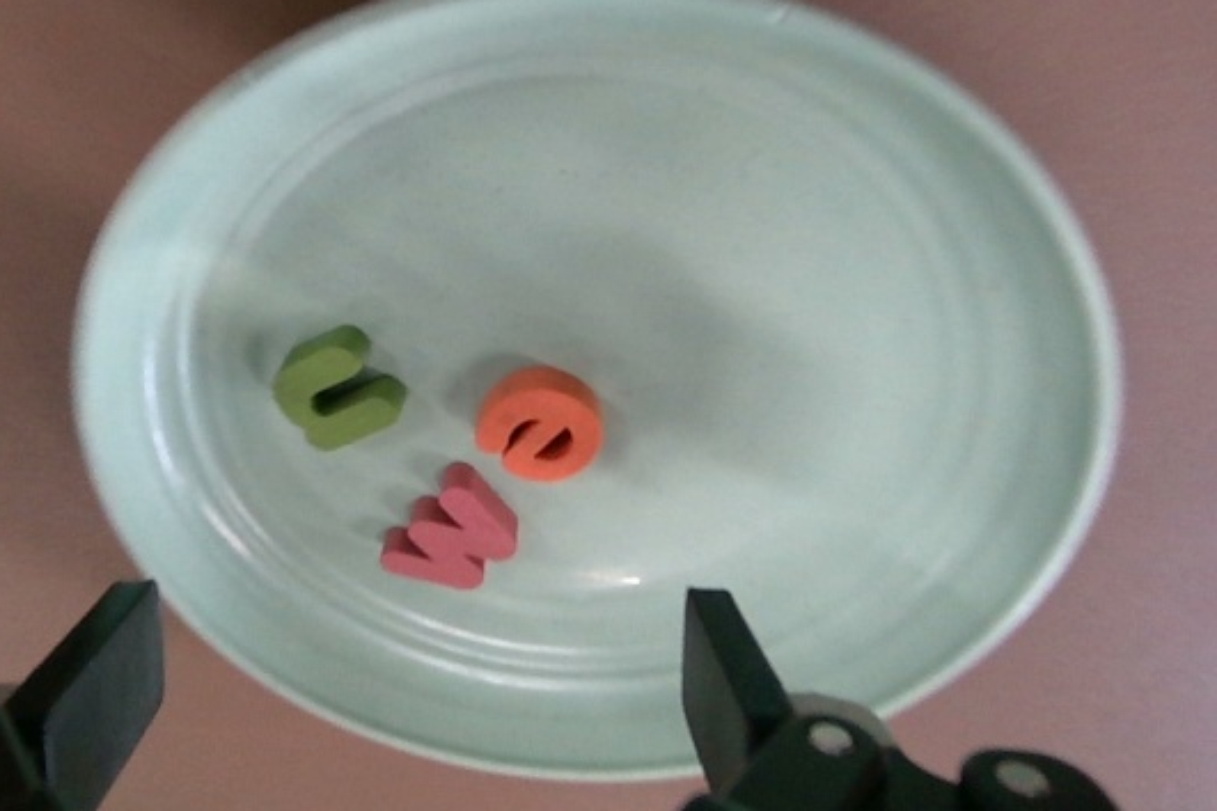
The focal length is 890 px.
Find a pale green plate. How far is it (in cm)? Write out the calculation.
Position in the image: (782, 237)
Edges: (74, 374), (1119, 374)
Size in the image = 1119 - 74 = 1045 px
Actual size ≈ 19.1 cm
Distance from the camera = focal length * actual size / size in the image = 890 * 19.1 / 1045 = 16.3 cm
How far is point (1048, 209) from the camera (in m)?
0.136
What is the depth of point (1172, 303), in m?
0.173
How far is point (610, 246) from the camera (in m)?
0.173
